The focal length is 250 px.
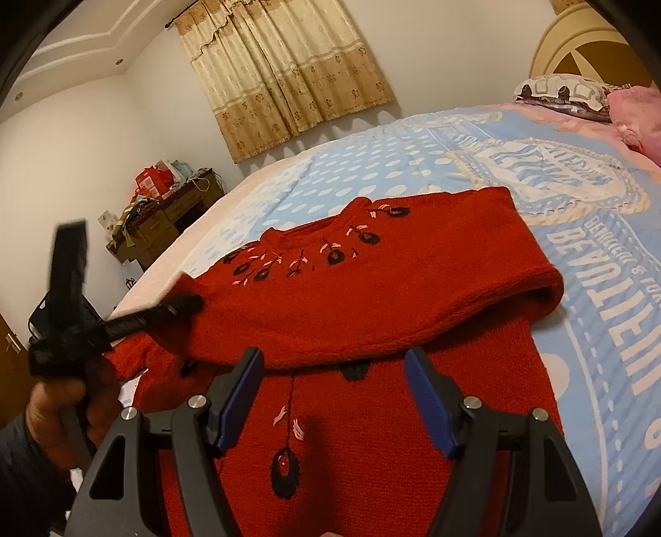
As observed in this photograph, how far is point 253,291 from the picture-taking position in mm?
245

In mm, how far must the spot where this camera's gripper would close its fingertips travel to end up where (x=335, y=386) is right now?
26

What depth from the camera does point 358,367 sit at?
145 millimetres

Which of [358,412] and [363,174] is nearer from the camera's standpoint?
[358,412]

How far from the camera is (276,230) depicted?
36.7cm

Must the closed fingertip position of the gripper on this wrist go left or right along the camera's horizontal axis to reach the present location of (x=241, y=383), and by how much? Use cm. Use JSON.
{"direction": "left", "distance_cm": 3.5}

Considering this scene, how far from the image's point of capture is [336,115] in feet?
5.566

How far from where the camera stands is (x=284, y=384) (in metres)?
0.156

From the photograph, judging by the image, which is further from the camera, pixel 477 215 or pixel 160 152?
pixel 160 152

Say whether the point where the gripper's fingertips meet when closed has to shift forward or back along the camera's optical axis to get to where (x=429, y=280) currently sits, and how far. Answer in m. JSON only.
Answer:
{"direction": "forward", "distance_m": 0.031}

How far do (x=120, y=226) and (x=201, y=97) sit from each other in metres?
1.422

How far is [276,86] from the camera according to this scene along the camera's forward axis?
5.111ft

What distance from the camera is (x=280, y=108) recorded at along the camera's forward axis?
5.545 ft

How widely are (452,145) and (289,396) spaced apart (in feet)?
1.681

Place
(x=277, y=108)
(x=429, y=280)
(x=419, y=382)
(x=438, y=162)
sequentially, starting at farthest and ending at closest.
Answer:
1. (x=277, y=108)
2. (x=438, y=162)
3. (x=429, y=280)
4. (x=419, y=382)

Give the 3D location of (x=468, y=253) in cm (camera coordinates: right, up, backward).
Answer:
(9.2, 2.1, -15.5)

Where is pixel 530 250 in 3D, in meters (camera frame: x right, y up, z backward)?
(0.125, 0.022, -0.125)

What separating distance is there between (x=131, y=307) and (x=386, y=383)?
60.2 cm

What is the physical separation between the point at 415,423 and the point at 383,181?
1.181ft

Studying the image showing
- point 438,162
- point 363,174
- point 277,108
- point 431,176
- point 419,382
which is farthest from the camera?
point 277,108

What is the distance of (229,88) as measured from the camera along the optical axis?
5.227ft

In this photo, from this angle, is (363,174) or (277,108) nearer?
(363,174)

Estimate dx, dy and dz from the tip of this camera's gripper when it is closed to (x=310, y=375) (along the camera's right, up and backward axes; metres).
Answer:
(-0.015, -0.021, -0.025)

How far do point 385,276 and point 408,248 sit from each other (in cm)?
3.9

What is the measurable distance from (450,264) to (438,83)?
6.892 feet

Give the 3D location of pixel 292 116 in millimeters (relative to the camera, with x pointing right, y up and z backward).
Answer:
(-328, 1360, -1727)

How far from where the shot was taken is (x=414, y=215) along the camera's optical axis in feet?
0.833
